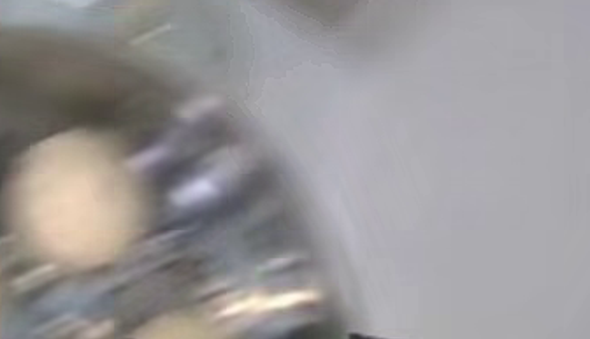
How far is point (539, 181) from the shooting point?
1.699 feet

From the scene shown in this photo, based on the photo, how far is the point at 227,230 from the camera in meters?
0.327

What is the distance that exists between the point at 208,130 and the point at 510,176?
13.25 inches

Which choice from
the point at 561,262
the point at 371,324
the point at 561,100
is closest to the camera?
the point at 561,262

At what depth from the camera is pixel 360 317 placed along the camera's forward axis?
622 mm

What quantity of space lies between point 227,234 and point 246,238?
11 millimetres

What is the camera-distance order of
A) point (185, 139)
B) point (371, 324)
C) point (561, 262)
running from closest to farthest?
point (185, 139) → point (561, 262) → point (371, 324)

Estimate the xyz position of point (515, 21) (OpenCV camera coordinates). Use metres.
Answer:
(0.220, -0.147, 0.630)

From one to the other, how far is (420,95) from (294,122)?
0.504 feet

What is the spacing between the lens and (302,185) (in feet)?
2.177

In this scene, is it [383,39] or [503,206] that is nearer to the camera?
[503,206]

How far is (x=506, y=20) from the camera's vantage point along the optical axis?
0.640 m

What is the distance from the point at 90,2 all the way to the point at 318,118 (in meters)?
0.297

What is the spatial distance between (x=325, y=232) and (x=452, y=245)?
0.451 ft

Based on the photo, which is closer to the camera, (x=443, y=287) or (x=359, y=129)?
(x=443, y=287)

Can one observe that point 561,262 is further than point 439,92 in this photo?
No

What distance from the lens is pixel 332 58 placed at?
80.7 cm

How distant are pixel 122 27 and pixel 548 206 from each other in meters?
0.441

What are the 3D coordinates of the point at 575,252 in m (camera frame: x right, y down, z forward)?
(0.208, 0.063, 0.452)

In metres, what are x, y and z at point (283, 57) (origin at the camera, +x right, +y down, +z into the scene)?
(-0.017, -0.139, 0.745)

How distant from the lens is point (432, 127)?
2.293 ft

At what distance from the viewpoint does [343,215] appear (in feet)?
2.240

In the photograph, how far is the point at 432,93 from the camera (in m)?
0.706
